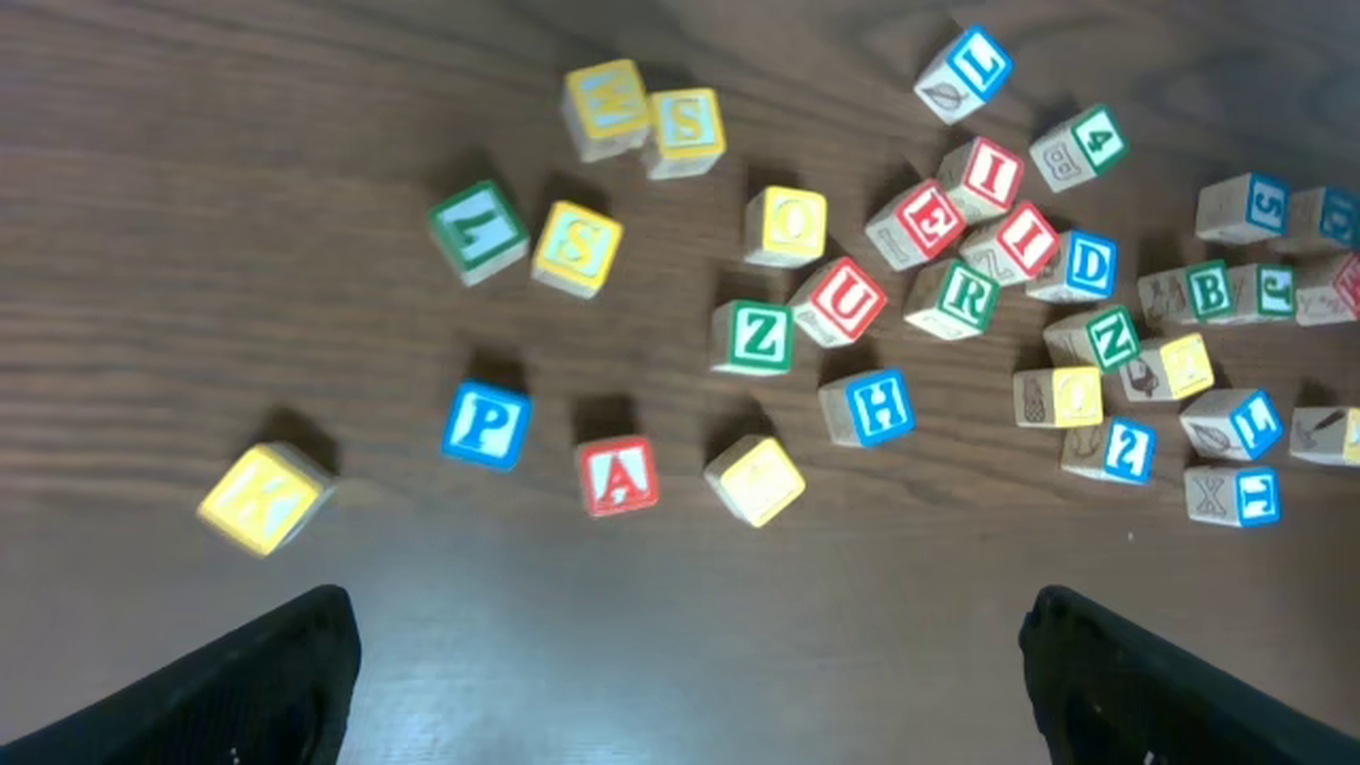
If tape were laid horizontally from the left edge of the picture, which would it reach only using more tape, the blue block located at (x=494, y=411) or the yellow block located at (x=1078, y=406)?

the yellow block

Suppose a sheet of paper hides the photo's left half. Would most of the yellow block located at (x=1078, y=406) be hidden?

no

